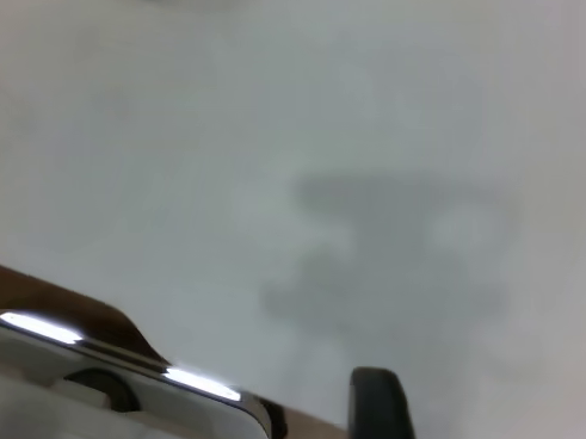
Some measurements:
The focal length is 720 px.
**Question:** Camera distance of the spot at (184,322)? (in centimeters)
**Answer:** 52.5

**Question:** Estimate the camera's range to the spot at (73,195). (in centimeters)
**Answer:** 52.2

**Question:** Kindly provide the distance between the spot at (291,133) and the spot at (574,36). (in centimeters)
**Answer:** 20.6

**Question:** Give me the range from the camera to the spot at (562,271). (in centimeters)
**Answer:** 52.5

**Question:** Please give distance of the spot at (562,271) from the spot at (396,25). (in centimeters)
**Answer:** 20.8

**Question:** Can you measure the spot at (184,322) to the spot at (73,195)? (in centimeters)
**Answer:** 12.4

